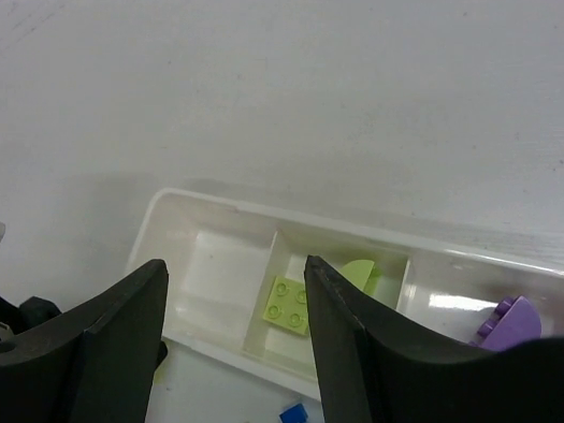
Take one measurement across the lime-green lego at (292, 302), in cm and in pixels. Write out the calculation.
Physical size ≈ 3.2 cm
Endpoints: (283, 328), (299, 282)
Apparent size = √((299 - 283)² + (328 - 282)²) = 49 px
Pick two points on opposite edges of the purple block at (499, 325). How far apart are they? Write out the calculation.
Physical size ≈ 3.3 cm
Endpoints: (476, 334), (537, 312)
Apparent size = √((537 - 476)² + (334 - 312)²) = 65 px
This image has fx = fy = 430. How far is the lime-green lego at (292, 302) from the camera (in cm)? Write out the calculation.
Depth = focal length × physical size / apparent size = 430 × 3.2 / 49 = 28.1 cm
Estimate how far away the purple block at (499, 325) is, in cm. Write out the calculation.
Depth = focal length × physical size / apparent size = 430 × 3.3 / 65 = 21.8 cm
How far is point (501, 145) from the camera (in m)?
0.286
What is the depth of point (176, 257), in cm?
33.9
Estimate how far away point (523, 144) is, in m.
0.280
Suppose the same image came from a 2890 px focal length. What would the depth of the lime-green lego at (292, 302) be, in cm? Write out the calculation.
Depth = focal length × physical size / apparent size = 2890 × 3.2 / 49 = 188.7 cm
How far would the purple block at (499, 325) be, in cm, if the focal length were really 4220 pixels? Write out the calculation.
Depth = focal length × physical size / apparent size = 4220 × 3.3 / 65 = 214.2 cm
